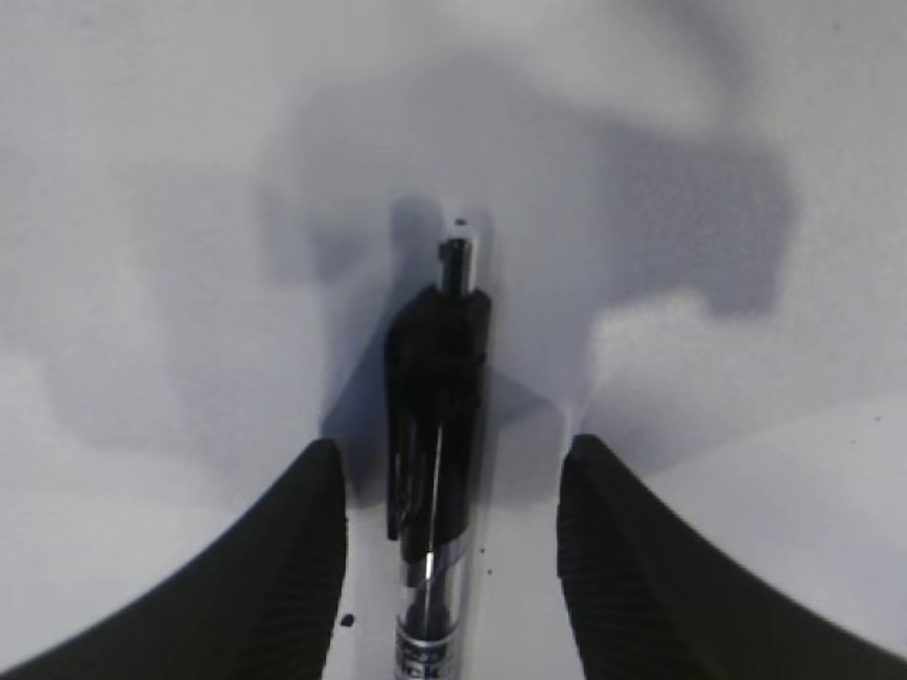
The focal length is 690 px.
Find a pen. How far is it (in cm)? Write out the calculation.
Pixel: (435, 343)
Opposite edges: (389, 453), (470, 461)
Size in the image = √((470 − 389)² + (461 − 453)²) = 81 px
Real size ≈ 1.3 cm
Depth = focal length × real size ÷ size in the image = 690 × 1.3 ÷ 81 = 11.1 cm
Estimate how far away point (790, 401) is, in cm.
11.8
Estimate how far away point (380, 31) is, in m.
0.091
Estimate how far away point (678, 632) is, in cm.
6.6
